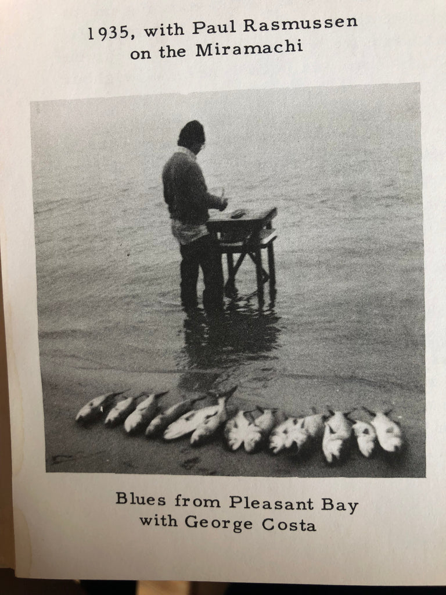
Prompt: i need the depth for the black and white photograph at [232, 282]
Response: 7.7 inches

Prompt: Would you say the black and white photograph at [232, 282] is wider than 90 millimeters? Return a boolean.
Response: True

